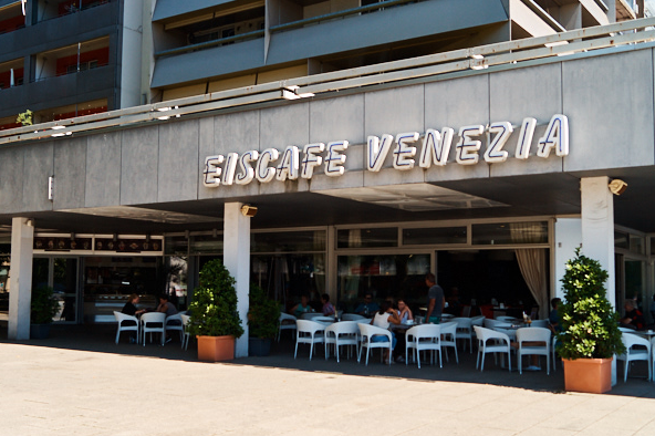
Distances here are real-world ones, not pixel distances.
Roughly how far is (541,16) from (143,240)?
45.4 ft

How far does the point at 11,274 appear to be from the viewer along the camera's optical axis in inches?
723

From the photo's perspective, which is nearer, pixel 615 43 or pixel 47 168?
pixel 615 43

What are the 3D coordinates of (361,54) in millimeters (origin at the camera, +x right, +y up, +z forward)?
(1005, 4869, 22008)

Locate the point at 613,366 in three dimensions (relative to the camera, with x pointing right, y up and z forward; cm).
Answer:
(407, -212, 1046)

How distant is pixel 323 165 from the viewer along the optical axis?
12168 mm

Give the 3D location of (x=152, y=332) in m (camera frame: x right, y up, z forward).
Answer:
(-4.45, -2.91, 18.48)

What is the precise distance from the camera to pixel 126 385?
1041 cm

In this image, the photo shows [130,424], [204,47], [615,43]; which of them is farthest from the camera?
[204,47]

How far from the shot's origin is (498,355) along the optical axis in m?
14.2

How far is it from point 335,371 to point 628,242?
33.3 feet

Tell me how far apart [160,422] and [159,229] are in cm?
1423

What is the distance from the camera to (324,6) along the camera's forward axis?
23578 millimetres

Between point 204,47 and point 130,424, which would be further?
point 204,47

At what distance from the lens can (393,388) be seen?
10.2 meters

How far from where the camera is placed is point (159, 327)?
17.6 m

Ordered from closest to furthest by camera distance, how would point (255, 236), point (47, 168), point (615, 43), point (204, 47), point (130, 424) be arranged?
1. point (130, 424)
2. point (615, 43)
3. point (47, 168)
4. point (255, 236)
5. point (204, 47)

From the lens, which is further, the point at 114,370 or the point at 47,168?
the point at 47,168

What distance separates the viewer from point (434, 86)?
1109 cm

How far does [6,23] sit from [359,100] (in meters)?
23.5

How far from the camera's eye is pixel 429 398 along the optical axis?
930cm

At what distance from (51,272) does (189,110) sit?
428 inches

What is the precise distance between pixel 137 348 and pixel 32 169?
4.71 meters
